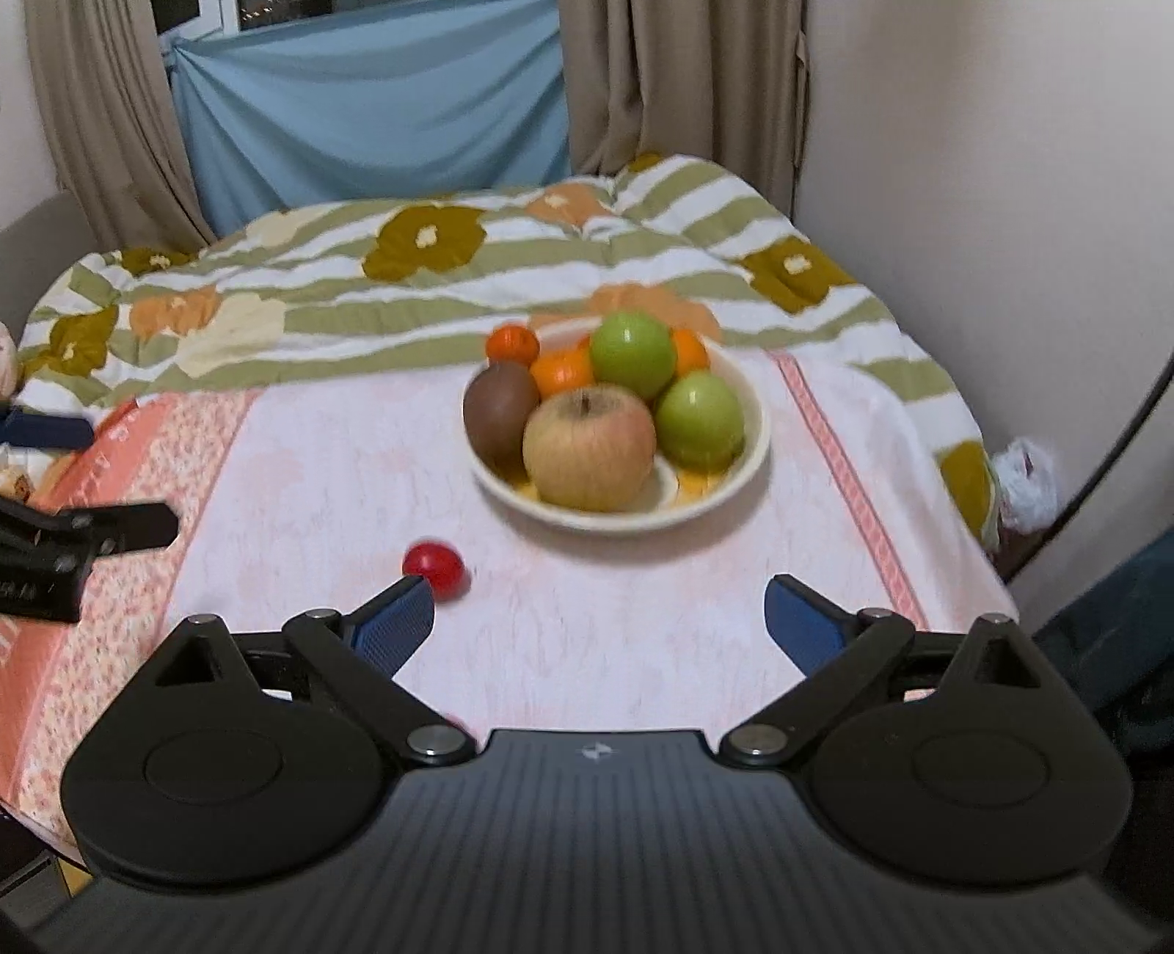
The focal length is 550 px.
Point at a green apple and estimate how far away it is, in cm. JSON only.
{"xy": [633, 352], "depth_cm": 31.3}
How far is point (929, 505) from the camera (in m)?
0.29
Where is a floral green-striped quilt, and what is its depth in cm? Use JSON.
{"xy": [332, 289], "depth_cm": 90.0}
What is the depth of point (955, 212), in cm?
78.2
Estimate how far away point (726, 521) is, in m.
0.32
